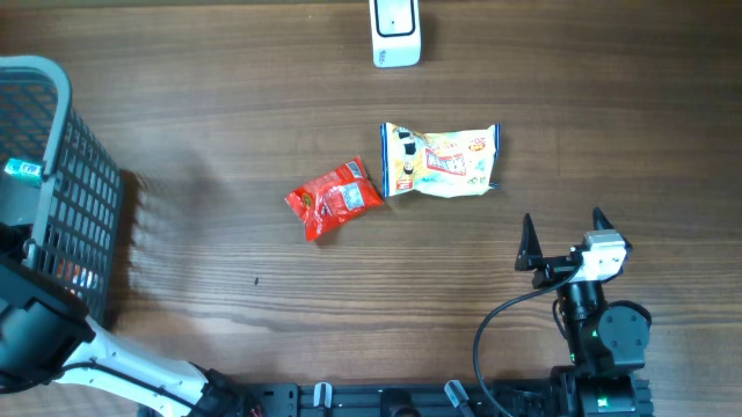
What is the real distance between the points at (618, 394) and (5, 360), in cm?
65.2
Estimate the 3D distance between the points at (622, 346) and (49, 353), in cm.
59.0
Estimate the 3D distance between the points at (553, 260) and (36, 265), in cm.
73.0
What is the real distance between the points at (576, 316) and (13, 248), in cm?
75.9
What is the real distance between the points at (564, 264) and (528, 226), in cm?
7.2
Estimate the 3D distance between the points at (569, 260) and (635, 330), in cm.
12.6
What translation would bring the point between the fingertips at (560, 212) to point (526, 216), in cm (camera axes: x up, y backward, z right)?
-0.5, 1.0, -5.1
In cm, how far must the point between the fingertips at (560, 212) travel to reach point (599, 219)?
5.3
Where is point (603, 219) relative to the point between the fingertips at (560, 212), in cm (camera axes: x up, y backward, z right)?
-0.9, 2.2, 5.1
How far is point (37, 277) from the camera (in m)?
0.511
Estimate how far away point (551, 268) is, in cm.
68.3
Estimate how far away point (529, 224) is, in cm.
72.8
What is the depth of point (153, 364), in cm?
61.8
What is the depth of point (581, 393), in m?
0.633
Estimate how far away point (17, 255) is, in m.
0.735
